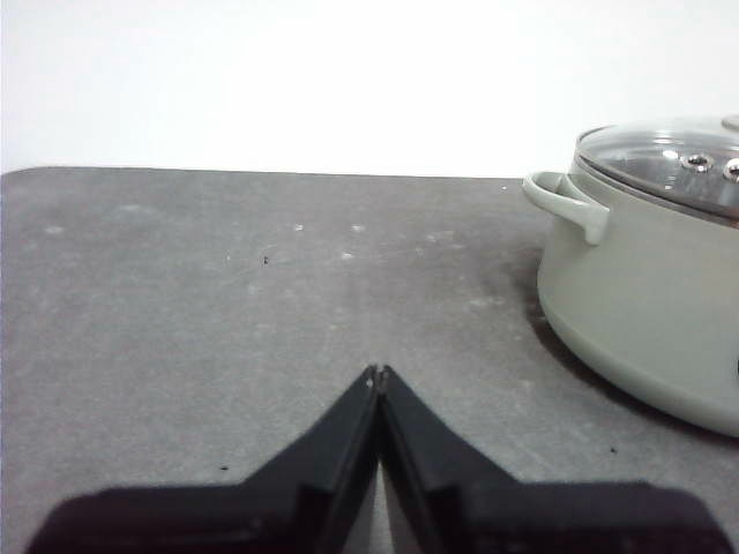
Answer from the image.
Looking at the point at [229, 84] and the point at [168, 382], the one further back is the point at [229, 84].
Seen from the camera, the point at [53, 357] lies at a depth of 0.352 m.
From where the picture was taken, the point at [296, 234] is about 0.552 m away.
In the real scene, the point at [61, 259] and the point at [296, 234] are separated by 0.214 m, point to point.
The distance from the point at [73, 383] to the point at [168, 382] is 0.057 m.
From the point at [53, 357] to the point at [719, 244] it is 0.407 m.
